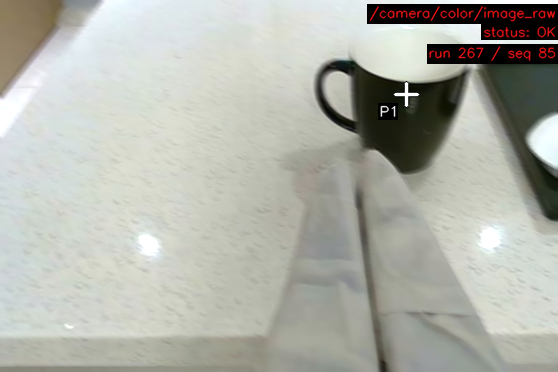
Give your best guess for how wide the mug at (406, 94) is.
9.7 centimeters
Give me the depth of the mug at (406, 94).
38.5 centimeters
